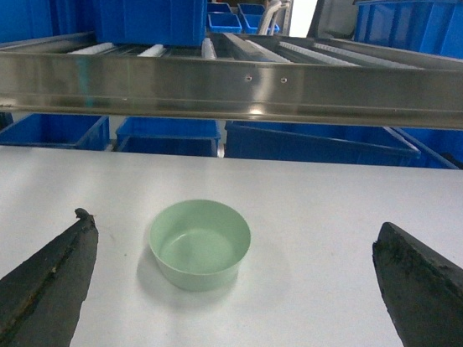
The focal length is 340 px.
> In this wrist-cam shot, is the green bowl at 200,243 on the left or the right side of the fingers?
Left
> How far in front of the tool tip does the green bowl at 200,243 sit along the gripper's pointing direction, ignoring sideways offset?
Approximately 24.4 cm
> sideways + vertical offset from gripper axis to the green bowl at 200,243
Left: 2.3 cm; down: 25.2 cm
